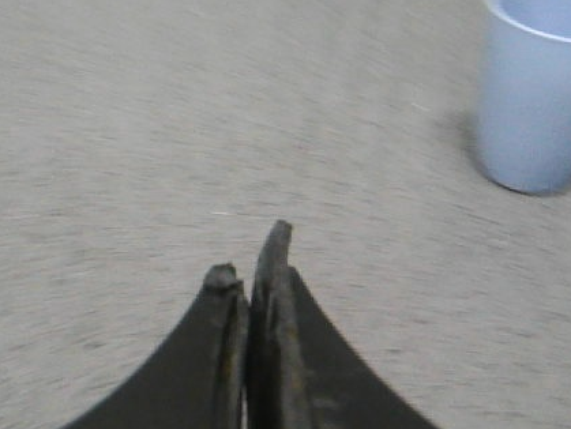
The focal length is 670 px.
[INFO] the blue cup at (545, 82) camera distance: 345 mm
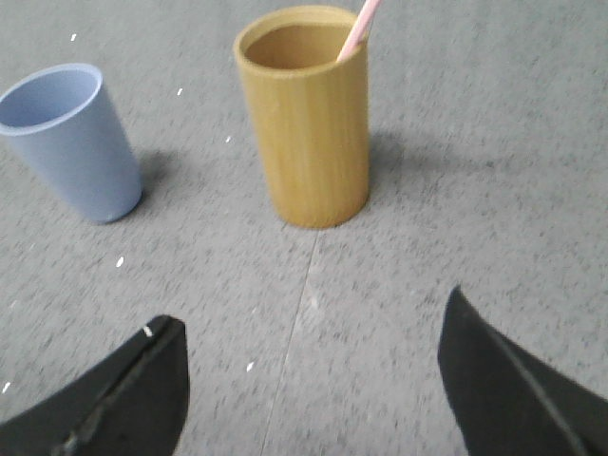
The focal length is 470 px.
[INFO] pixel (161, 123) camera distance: 480 mm
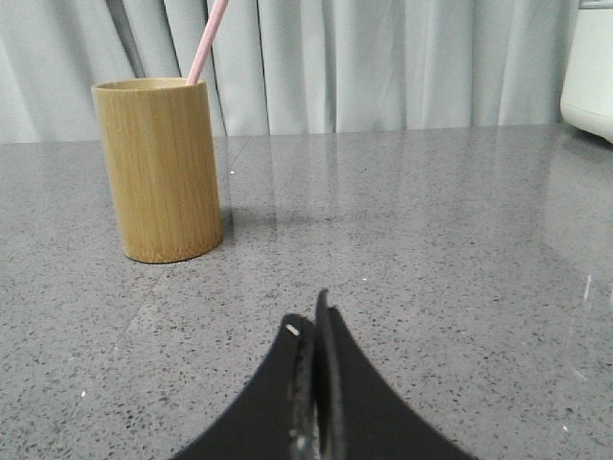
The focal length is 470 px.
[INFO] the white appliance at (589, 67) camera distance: 587 mm
